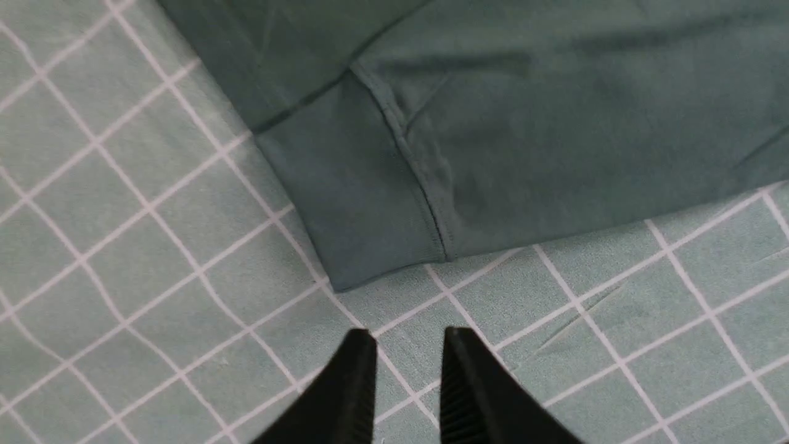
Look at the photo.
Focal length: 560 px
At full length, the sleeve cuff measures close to 8.5 cm.
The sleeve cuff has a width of 5.3 cm.
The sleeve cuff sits 24.8 cm from the camera.
